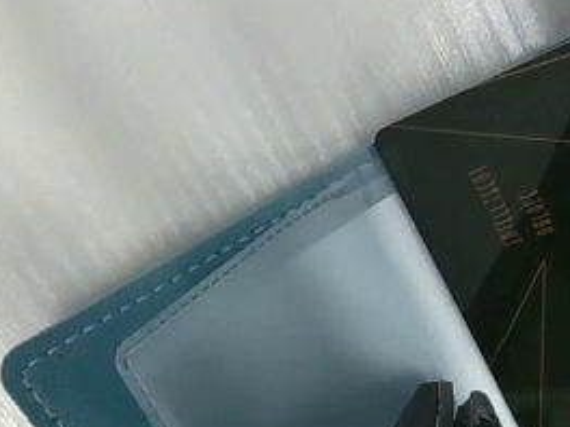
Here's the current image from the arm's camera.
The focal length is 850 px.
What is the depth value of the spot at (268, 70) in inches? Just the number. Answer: 6
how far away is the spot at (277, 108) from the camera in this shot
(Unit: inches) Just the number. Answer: 6
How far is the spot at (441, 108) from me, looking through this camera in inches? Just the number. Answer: 6
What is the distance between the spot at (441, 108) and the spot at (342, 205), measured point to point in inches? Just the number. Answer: 1
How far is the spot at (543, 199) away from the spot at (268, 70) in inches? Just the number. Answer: 2
